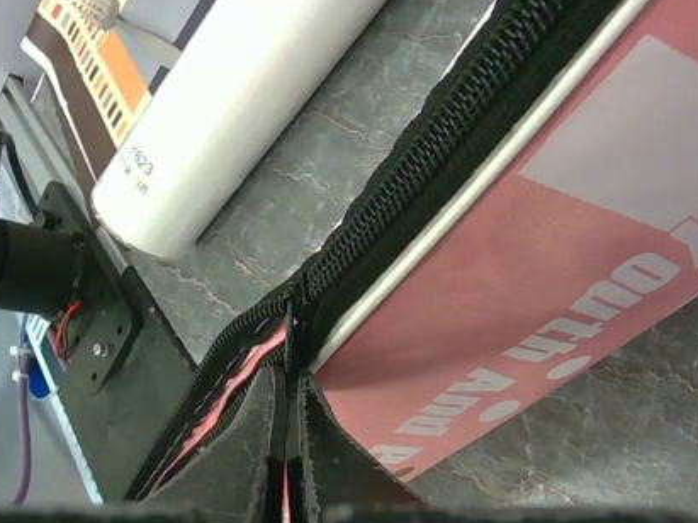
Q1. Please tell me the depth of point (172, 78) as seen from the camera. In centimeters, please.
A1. About 33.6 centimeters.

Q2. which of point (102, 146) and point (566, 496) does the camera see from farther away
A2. Point (102, 146).

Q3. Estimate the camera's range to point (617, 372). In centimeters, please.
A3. About 23.0 centimeters.

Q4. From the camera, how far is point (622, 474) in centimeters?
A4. About 22.1 centimeters.

